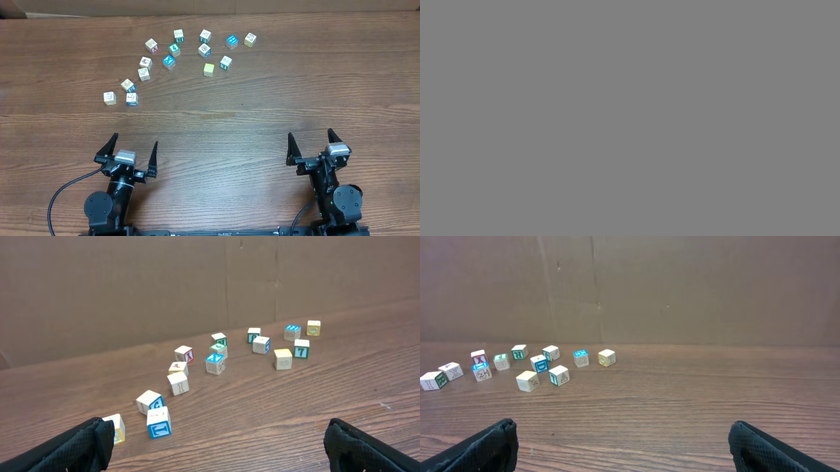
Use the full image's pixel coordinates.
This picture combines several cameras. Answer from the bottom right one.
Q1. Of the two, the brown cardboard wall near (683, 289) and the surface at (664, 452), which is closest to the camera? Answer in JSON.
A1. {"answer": "surface at (664, 452)"}

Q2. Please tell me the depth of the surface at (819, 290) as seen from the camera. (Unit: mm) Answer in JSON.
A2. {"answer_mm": 523}

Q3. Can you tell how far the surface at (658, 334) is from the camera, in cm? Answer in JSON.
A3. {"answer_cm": 62.4}

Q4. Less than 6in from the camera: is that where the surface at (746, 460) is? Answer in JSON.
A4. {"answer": true}

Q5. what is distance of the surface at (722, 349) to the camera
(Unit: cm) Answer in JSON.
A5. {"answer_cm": 58.6}

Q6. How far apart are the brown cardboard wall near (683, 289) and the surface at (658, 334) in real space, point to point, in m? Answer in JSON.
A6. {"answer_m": 0.142}

